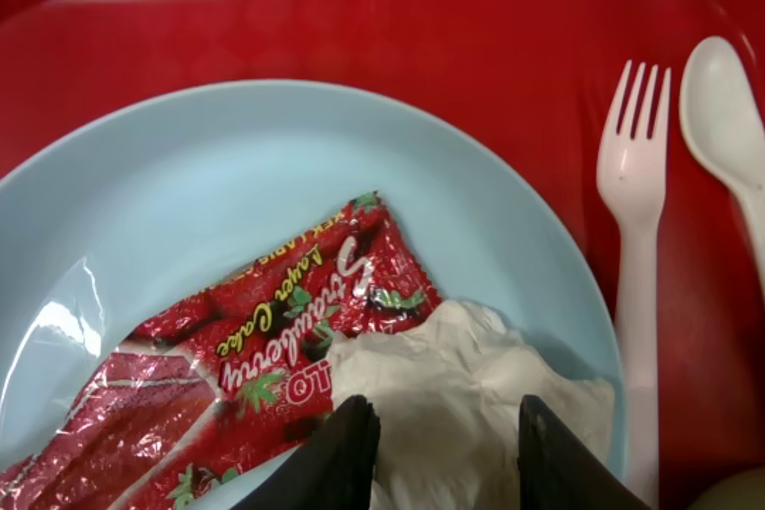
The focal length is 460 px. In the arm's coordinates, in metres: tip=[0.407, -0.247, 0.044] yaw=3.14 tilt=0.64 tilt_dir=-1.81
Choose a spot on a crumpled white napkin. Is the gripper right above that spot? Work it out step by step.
Crumpled white napkin: at (462, 376)
Where the gripper would land: (437, 410)
Offset right in the image ≈ 0.007 m
Offset up in the image ≈ 0.007 m
Image right, in the arm's axes = (cos(yaw), sin(yaw)) = (cos(3.14), sin(3.14)) = (-1.000, 0.002)
Image up, in the arm's axes = (-sin(yaw), cos(yaw)) = (-0.002, -1.000)
Move = offset right × image right + offset up × image up = 0.007 × (-1.000, 0.002) + 0.007 × (-0.002, -1.000) = (-0.007, -0.007) m
Goal = tip + move = (0.407, -0.247) + (-0.007, -0.007) = (0.400, -0.254) m
Length of the move = √((-0.007)² + (-0.007)²) = 0.010 m
Lined up (within 0.02 m)? 0.010 < 0.02, so yes
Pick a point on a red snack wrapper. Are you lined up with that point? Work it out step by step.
Red snack wrapper: at (237, 376)
Where the gripper would land: (437, 410)
Offset right in the image ≈ -0.049 m
Offset up in the image ≈ 0.007 m
Image right, in the arm's axes = (cos(yaw), sin(yaw)) = (cos(3.14), sin(3.14)) = (-1.000, 0.002)
Image up, in the arm's axes = (-sin(yaw), cos(yaw)) = (-0.002, -1.000)
Move = offset right × image right + offset up × image up = -0.049 × (-1.000, 0.002) + 0.007 × (-0.002, -1.000) = (0.049, -0.007) m
Goal = tip + move = (0.407, -0.247) + (0.049, -0.007) = (0.456, -0.254) m
Length of the move = √(0.049² + (-0.007)²) = 0.049 m
Lined up (within 0.02 m)? 0.049 ≥ 0.02, so no
